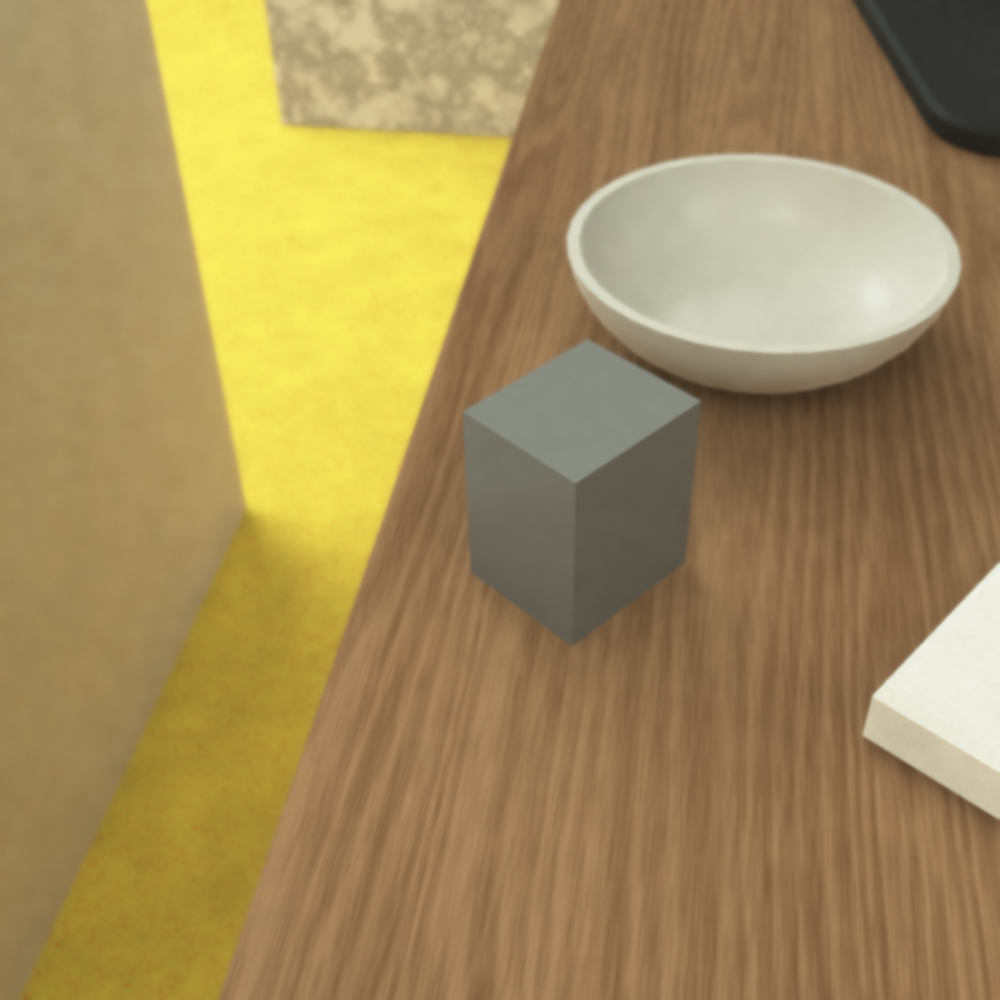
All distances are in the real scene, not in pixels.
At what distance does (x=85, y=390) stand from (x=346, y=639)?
69.2 cm

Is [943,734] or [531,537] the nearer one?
[943,734]

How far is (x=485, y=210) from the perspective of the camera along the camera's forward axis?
1692mm

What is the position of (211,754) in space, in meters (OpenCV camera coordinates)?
(-0.228, 0.201, 1.040)

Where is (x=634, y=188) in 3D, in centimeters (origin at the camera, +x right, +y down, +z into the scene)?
(3.6, -8.4, 35.7)

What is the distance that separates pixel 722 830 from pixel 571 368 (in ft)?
0.308

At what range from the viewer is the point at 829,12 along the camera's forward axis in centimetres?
51.6

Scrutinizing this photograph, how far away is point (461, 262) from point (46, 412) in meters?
0.817

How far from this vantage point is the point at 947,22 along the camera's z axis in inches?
18.90

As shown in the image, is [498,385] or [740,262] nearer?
[498,385]

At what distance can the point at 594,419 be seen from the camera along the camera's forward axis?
251 millimetres

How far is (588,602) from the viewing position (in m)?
0.262

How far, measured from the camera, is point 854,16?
51.2 cm

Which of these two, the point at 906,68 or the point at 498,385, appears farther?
the point at 906,68

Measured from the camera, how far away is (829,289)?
0.355 m

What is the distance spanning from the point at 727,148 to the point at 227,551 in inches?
34.14

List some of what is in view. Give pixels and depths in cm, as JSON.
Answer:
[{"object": "bowl", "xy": [761, 269], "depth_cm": 36.4}]

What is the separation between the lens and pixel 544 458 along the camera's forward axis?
9.56 inches
